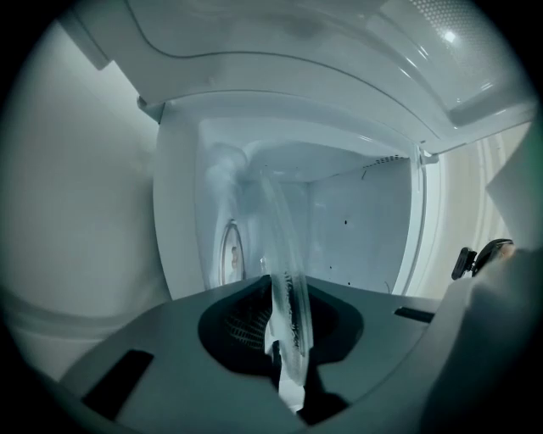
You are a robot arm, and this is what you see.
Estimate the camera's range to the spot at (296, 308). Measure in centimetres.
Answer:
approximately 7.9 centimeters
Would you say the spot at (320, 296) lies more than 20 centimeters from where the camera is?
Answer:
no
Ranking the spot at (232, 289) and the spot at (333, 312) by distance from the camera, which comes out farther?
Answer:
the spot at (232, 289)
